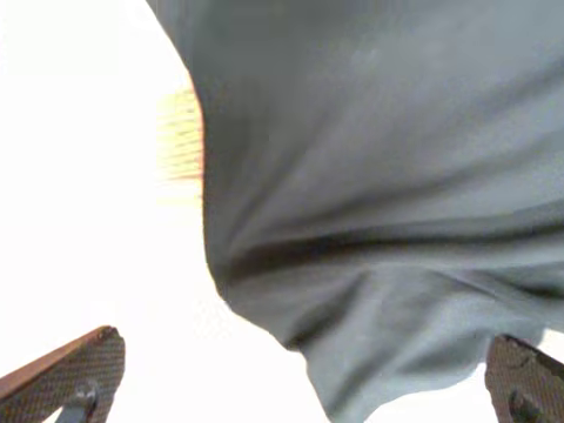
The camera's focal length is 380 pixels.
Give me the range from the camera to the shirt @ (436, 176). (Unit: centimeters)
19.3 centimeters
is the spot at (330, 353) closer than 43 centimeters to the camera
yep
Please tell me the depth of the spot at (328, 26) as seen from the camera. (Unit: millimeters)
171 millimeters
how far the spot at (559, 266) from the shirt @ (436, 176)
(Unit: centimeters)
9.4 centimeters
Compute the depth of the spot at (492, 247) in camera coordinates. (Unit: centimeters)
20.6 centimeters
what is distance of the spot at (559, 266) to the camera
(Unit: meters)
0.206 meters
